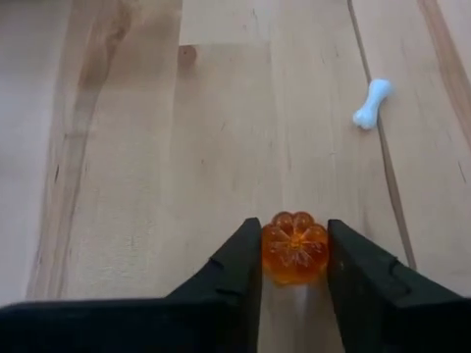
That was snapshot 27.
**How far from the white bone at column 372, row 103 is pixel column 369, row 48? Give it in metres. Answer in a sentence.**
The distance is about 0.035 m.

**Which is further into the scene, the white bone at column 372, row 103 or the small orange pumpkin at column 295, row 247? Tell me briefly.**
Farther: the white bone

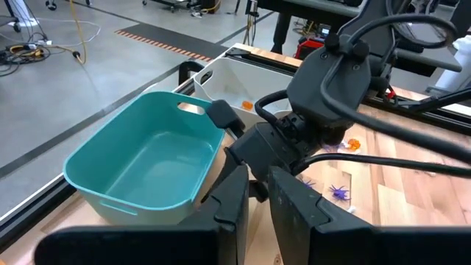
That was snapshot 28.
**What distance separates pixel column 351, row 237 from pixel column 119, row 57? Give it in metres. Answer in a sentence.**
They're about 2.864 m apart.

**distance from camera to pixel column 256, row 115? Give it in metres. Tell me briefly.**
Depth: 0.409 m.

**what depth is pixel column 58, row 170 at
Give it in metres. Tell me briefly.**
Around 1.349 m.

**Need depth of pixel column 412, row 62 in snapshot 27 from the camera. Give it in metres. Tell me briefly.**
About 0.138 m.

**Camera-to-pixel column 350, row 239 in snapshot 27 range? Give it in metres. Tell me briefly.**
Depth: 0.086 m.

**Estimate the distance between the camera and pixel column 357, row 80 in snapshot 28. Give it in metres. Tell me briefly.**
Roughly 0.191 m.

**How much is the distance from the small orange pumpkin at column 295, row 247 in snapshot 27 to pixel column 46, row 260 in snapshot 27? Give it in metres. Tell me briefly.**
Roughly 0.086 m in a straight line.

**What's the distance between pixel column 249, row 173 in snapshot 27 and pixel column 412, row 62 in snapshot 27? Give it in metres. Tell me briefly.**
approx 0.092 m

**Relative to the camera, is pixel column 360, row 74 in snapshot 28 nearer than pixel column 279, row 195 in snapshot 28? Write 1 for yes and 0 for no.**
0

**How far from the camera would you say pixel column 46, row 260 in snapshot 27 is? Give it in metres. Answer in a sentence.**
It's roughly 0.116 m from the lens.

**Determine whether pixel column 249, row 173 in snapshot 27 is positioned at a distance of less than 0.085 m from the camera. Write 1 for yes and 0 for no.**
0

